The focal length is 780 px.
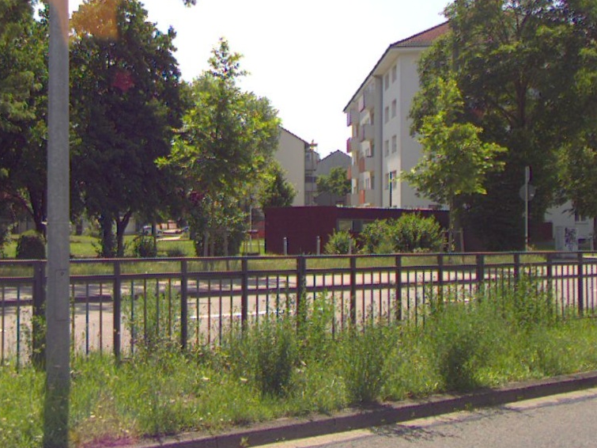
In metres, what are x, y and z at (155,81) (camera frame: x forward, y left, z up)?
(28.72, 5.37, 5.13)

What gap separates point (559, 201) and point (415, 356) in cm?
4681

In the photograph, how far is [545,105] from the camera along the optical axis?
39735mm

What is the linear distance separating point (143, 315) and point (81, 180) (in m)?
19.1

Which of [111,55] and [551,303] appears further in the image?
[111,55]

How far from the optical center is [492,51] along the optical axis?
37.3 metres

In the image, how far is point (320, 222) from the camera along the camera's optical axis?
36711mm

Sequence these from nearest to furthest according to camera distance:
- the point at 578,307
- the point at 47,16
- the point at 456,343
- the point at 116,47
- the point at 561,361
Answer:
the point at 47,16
the point at 456,343
the point at 561,361
the point at 578,307
the point at 116,47

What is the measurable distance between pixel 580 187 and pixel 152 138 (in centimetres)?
2901

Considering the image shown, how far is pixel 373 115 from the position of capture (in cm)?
6977

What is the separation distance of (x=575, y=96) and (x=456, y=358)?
34.3m

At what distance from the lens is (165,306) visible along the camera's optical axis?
7.16 m

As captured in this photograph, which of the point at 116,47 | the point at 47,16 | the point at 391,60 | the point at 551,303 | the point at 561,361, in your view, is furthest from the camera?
the point at 391,60

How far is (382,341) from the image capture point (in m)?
6.14

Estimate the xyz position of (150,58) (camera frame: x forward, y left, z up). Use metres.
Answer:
(29.35, 5.66, 6.09)

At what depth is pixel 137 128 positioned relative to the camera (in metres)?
27.5

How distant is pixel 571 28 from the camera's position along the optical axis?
37.3 meters

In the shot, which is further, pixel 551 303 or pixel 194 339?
pixel 551 303

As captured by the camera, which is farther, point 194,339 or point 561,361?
point 561,361

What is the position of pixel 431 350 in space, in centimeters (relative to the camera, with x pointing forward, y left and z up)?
(645, -98, -94)

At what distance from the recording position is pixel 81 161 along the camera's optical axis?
25.4 meters

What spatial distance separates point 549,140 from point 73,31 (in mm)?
24632

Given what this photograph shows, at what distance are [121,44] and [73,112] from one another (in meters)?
3.77
